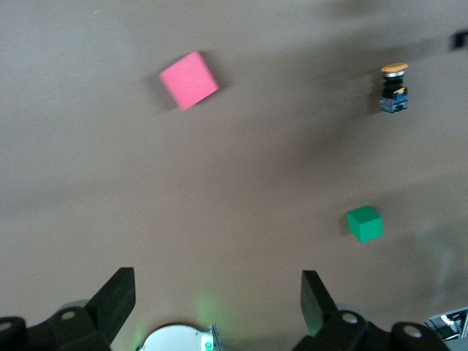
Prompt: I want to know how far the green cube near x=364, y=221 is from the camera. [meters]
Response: 0.575 meters.

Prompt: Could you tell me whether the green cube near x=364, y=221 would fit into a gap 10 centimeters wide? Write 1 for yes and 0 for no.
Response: 1

